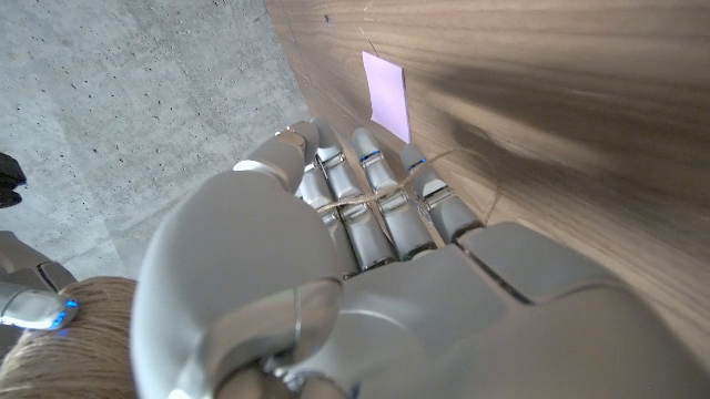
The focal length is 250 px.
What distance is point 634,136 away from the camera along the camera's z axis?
0.099 m

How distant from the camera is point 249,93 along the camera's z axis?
2.511ft

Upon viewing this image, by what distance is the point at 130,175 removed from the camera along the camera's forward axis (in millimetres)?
746

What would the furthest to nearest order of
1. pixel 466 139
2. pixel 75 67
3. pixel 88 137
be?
pixel 88 137 > pixel 75 67 > pixel 466 139

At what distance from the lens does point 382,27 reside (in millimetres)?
220

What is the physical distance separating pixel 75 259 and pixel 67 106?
47.0cm

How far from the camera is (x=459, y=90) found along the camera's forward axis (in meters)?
0.172

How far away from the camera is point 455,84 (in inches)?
6.82

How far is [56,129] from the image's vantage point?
24.67 inches

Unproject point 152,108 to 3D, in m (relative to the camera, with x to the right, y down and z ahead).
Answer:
(-0.547, -0.251, 0.686)

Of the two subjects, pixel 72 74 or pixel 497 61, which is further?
pixel 72 74

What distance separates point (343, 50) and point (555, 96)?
27.1 cm

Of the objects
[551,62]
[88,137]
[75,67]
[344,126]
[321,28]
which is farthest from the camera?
[88,137]

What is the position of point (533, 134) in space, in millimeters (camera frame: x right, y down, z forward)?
(103, -37, 138)

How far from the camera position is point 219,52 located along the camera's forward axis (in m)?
0.684

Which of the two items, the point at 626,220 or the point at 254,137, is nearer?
the point at 626,220

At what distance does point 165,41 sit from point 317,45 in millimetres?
484

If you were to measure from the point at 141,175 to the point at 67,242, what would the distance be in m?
0.304

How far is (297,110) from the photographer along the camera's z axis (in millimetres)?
852

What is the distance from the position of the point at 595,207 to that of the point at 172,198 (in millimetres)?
1007

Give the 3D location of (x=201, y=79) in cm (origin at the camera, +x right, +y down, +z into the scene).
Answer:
(-41.8, -32.9, 69.7)

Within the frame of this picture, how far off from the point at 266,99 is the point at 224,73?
12.9cm
